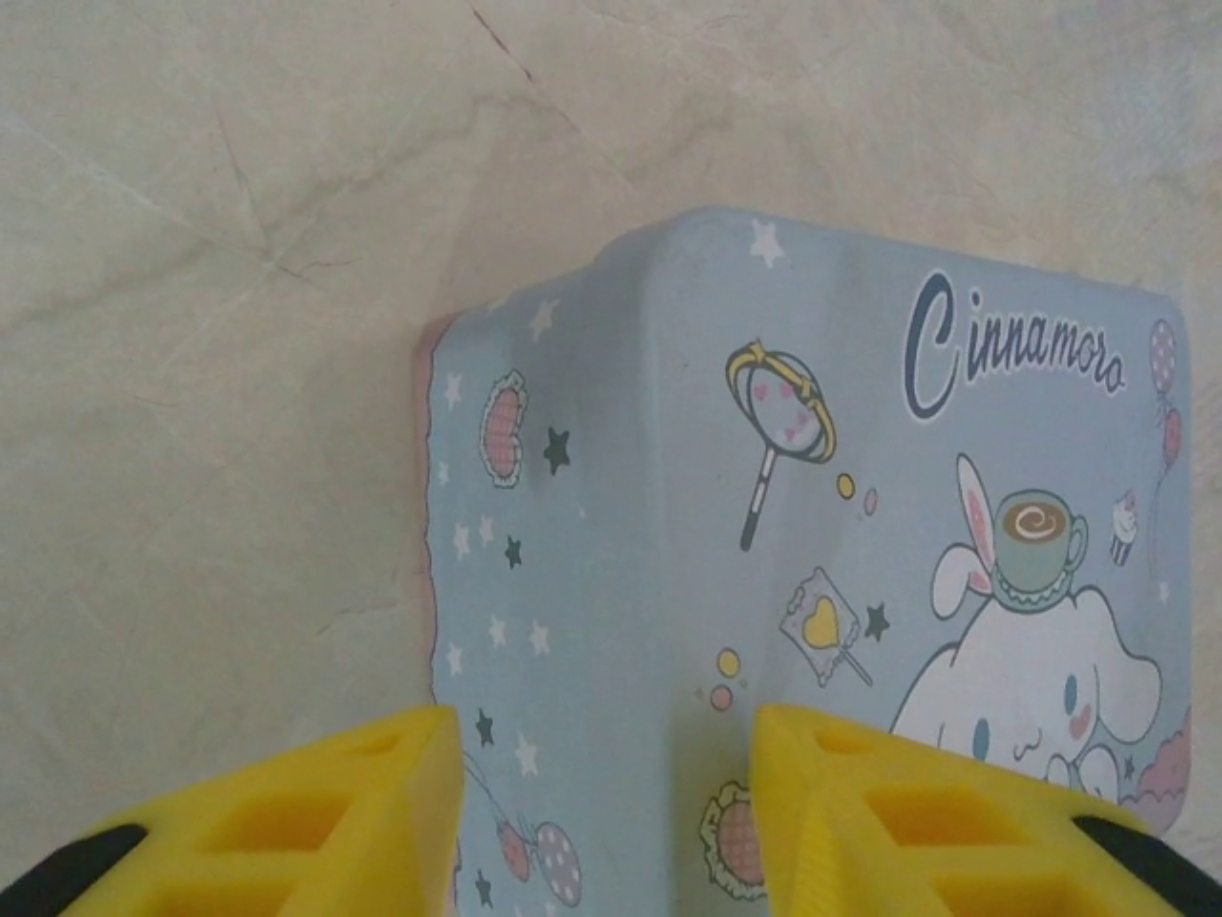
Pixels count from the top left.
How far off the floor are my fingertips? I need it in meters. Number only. 0.065
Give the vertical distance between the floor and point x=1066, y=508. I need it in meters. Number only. 0.076
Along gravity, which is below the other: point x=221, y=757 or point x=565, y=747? point x=221, y=757
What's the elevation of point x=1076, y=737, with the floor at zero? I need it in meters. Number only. 0.076
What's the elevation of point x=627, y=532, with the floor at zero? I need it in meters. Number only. 0.069
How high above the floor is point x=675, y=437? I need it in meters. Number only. 0.074
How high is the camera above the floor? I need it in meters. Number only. 0.140
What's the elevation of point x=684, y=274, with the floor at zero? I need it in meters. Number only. 0.074
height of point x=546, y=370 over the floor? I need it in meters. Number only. 0.051
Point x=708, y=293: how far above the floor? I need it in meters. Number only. 0.074
